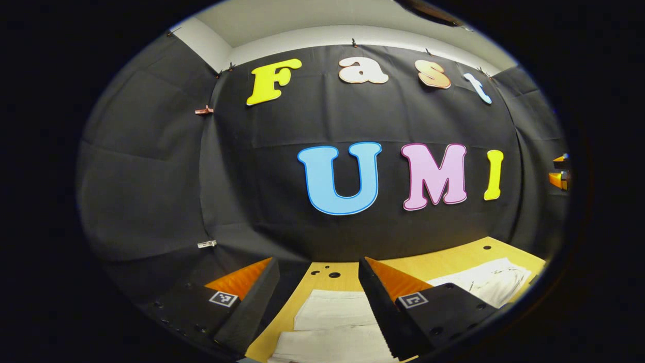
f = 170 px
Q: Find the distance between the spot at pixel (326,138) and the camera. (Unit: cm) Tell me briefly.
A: Roughly 59.9 cm.
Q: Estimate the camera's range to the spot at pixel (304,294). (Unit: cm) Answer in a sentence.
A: The spot at pixel (304,294) sits about 48.6 cm away.
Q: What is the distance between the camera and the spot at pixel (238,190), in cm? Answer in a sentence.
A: The camera is 66.5 cm from the spot at pixel (238,190).
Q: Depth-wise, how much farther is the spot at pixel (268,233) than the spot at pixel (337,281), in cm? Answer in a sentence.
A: The spot at pixel (268,233) sits 10.7 cm further back.
